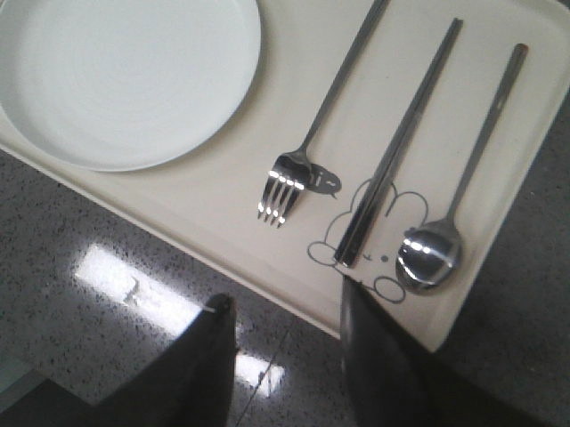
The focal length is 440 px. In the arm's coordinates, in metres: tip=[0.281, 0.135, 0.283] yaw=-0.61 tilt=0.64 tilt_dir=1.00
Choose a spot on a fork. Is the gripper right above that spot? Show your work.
Fork: at (289, 178)
Where the gripper would land: (299, 326)
Gap right in the picture ≈ -0.004 m
Gap up in the picture ≈ 0.093 m
Picture right, in the arm's axes = (cos(yaw), sin(yaw)) = (cos(-0.61), sin(-0.61)) = (0.820, -0.573)
Picture up, in the arm's axes = (-sin(yaw), cos(yaw)) = (0.573, 0.820)
Move = gap right × picture right + gap up × picture up = -0.004 × (0.820, -0.573) + 0.093 × (0.573, 0.820) = (0.050, 0.079) m
Target = tip + move = (0.281, 0.135) + (0.050, 0.079) = (0.331, 0.214) m
Distance to move = √(0.050² + 0.079²) = 0.093 m
Lined up (within 0.02 m)? 0.093 ≥ 0.02, so no
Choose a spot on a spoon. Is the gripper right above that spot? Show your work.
Spoon: at (430, 249)
Where the gripper would land: (299, 326)
Gap right in the picture ≈ 0.082 m
Gap up in the picture ≈ 0.044 m
Picture right, in the arm's axes = (cos(yaw), sin(yaw)) = (cos(-0.61), sin(-0.61)) = (0.820, -0.573)
Picture up, in the arm's axes = (-sin(yaw), cos(yaw)) = (0.573, 0.820)
Move = gap right × picture right + gap up × picture up = 0.082 × (0.820, -0.573) + 0.044 × (0.573, 0.820) = (0.092, -0.011) m
Target = tip + move = (0.281, 0.135) + (0.092, -0.011) = (0.373, 0.124) m
Distance to move = √(0.092² + (-0.011)²) = 0.093 m
Lined up (within 0.02 m)? 0.093 ≥ 0.02, so no
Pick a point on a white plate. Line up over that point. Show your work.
White plate: at (113, 84)
Where the gripper would land: (299, 326)
Gap right in the picture ≈ -0.127 m
Gap up in the picture ≈ 0.168 m
Picture right, in the arm's axes = (cos(yaw), sin(yaw)) = (cos(-0.61), sin(-0.61)) = (0.820, -0.573)
Picture up, in the arm's axes = (-sin(yaw), cos(yaw)) = (0.573, 0.820)
Move = gap right × picture right + gap up × picture up = -0.127 × (0.820, -0.573) + 0.168 × (0.573, 0.820) = (-0.008, 0.211) m
Target = tip + move = (0.281, 0.135) + (-0.008, 0.211) = (0.273, 0.346) m
Distance to move = √((-0.008)² + 0.211²) = 0.211 m
Lined up before the move (within 0.02 m)? 0.211 ≥ 0.02, so no
